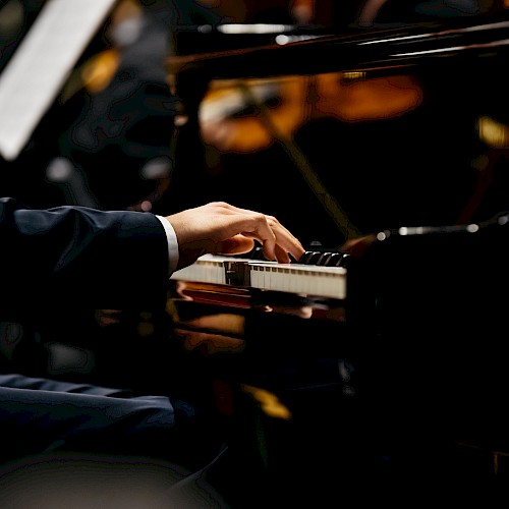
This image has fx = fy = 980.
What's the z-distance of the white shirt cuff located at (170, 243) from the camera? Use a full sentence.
From where the picture was taken, the white shirt cuff located at (170, 243) is about 1.36 metres away.

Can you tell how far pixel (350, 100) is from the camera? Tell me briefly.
Pixel (350, 100) appears at a camera distance of 1.73 metres.

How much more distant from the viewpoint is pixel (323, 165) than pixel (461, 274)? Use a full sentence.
How much farther pixel (323, 165) is than pixel (461, 274) from the camera: 0.54 metres.

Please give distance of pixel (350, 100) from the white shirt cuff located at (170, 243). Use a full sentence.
Taking depth into account, pixel (350, 100) and the white shirt cuff located at (170, 243) are 0.54 metres apart.

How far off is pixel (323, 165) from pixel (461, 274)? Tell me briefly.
The straight-line distance between pixel (461, 274) and pixel (323, 165) is 0.59 metres.

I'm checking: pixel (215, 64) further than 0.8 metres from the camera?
yep

